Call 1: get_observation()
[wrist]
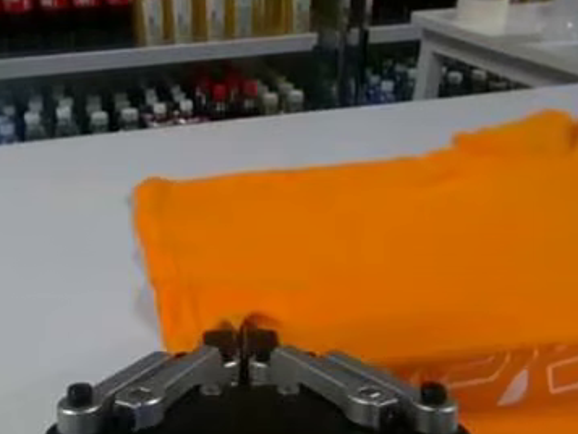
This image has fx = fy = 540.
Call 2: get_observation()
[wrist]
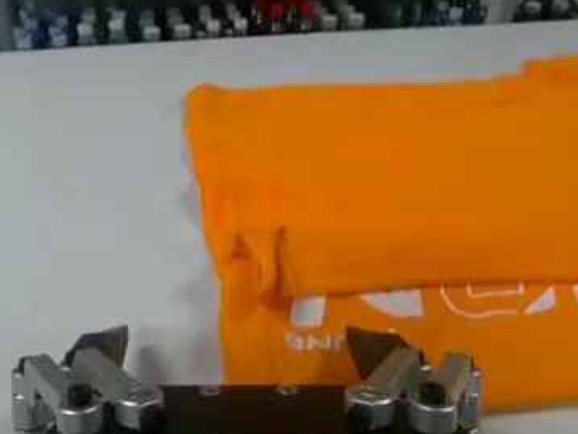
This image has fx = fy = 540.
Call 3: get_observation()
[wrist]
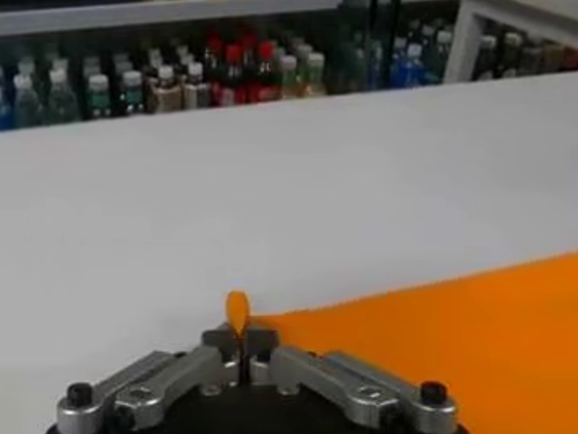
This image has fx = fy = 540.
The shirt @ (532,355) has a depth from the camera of 251 millimeters.
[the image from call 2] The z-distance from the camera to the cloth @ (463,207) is 344 millimeters.
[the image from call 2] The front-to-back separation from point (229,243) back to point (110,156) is 73 millimeters.
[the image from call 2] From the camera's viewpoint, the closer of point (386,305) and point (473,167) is point (386,305).
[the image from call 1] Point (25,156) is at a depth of 479 millimeters.
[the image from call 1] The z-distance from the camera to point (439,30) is 1157 millimeters.
